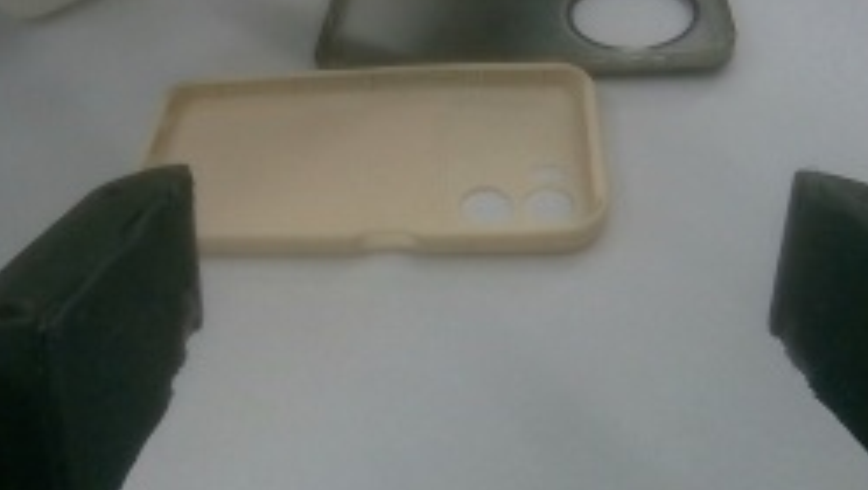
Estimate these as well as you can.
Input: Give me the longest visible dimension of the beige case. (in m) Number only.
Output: 0.168
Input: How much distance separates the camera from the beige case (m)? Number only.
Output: 0.277
